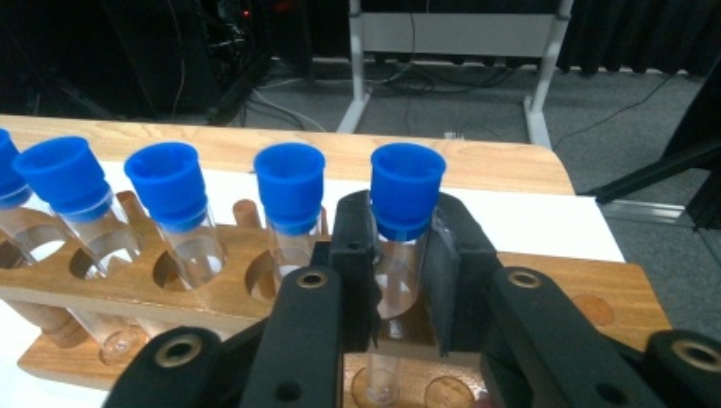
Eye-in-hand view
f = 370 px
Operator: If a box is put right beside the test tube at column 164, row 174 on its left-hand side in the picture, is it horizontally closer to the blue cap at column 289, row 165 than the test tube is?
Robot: no
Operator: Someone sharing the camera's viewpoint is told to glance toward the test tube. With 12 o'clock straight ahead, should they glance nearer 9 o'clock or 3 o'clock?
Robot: 9 o'clock
